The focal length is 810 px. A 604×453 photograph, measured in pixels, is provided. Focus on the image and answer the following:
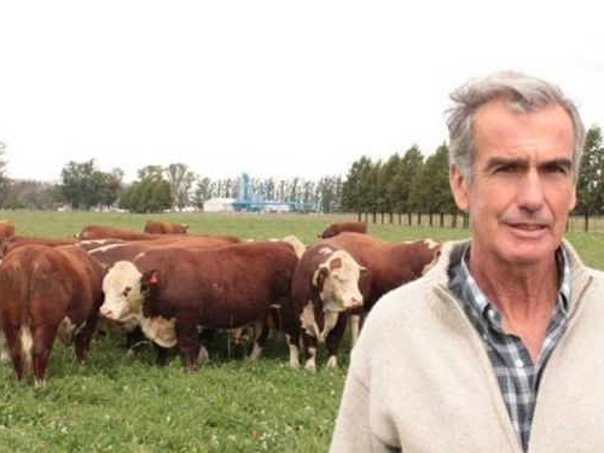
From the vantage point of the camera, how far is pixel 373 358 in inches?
99.3

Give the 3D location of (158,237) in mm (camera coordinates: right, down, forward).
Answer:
(-3066, 233, 17151)

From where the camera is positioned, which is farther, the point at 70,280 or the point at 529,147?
the point at 70,280

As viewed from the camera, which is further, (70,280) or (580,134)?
(70,280)

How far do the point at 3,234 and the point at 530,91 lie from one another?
23597mm

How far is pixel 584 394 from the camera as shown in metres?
2.27

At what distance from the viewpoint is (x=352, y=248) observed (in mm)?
14111

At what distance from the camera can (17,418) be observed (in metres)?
8.08

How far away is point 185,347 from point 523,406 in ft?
30.0

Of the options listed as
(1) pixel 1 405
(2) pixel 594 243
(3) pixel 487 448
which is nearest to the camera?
(3) pixel 487 448

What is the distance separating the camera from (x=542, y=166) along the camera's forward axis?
2.39 meters

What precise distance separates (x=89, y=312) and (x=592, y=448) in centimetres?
949

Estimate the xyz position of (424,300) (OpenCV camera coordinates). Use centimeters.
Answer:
(38, 23, 250)

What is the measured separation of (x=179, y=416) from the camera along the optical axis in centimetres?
812

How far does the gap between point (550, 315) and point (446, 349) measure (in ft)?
1.19

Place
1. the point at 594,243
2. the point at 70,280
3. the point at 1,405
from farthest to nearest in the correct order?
1. the point at 594,243
2. the point at 70,280
3. the point at 1,405

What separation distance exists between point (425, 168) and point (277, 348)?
205 feet

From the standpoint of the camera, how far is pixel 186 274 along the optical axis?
11.5m

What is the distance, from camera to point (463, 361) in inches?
92.1

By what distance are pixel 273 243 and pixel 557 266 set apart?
10293mm

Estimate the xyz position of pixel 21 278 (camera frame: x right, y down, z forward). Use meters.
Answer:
(-3.43, 0.63, 9.72)

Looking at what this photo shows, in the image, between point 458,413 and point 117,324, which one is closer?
point 458,413

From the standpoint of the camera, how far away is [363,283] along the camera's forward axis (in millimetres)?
12644
